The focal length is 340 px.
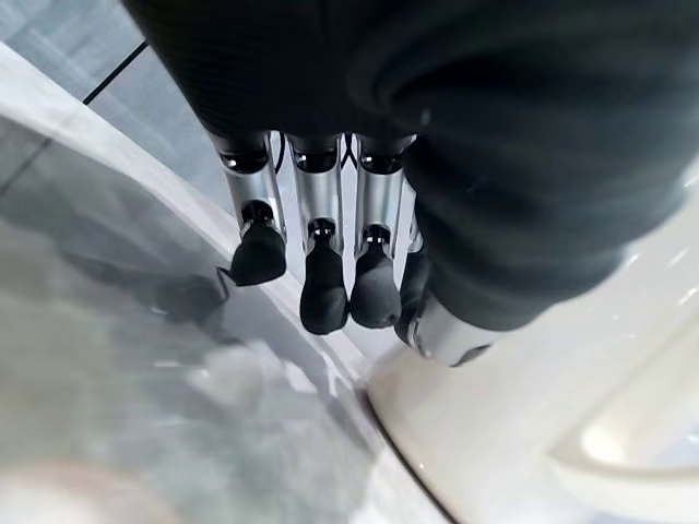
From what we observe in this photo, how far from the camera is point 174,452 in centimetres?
7.0

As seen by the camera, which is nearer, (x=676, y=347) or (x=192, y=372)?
(x=192, y=372)

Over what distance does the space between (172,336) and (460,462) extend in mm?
163

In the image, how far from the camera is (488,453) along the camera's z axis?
0.186 metres

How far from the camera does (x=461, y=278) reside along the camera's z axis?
8.0 cm

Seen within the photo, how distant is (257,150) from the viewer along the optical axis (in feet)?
0.403

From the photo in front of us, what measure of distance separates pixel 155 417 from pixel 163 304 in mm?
41

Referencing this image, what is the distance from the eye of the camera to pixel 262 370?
0.122 m

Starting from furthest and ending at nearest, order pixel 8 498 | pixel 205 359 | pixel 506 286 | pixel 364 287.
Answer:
pixel 364 287 > pixel 205 359 > pixel 506 286 > pixel 8 498

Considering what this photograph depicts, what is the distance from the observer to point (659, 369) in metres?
0.188

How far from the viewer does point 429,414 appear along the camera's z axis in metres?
0.193

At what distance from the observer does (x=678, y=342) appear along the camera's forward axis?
188mm

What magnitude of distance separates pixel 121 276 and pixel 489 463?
191 millimetres

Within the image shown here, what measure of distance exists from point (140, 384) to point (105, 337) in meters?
0.013

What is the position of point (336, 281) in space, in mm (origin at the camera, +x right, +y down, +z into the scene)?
(-9, -1, 145)

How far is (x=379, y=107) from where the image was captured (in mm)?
60

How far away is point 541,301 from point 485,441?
14.3 cm

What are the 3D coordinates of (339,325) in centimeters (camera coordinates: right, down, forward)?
(-0.7, 1.7, 13.7)

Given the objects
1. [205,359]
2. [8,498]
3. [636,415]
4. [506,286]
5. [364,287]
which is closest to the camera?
[8,498]

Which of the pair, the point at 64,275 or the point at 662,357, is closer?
the point at 64,275

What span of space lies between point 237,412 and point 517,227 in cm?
8.4

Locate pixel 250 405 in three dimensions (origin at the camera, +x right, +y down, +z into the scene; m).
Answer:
(-0.032, 0.037, 0.102)
